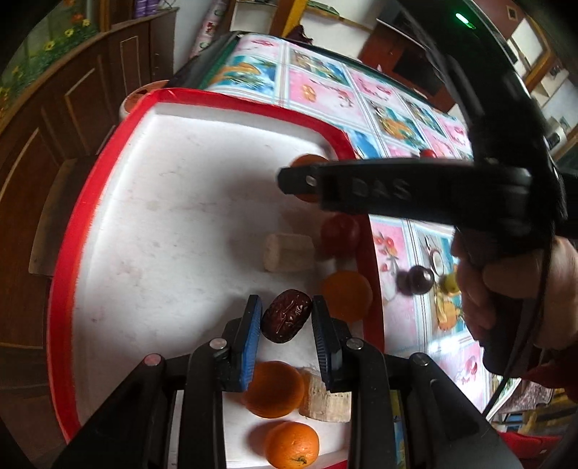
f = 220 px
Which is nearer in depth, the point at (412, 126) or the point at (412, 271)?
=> The point at (412, 271).
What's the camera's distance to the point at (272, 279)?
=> 14.8 centimetres.
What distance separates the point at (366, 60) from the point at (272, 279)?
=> 169.9 centimetres.
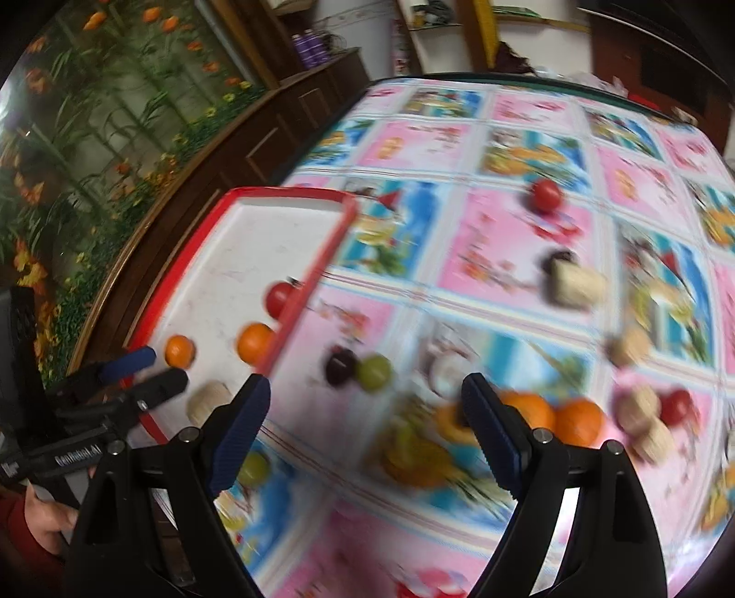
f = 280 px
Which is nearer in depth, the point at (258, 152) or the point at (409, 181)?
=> The point at (409, 181).
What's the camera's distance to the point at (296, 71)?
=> 105.3 centimetres.
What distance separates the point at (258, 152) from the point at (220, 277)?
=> 99.1 centimetres.
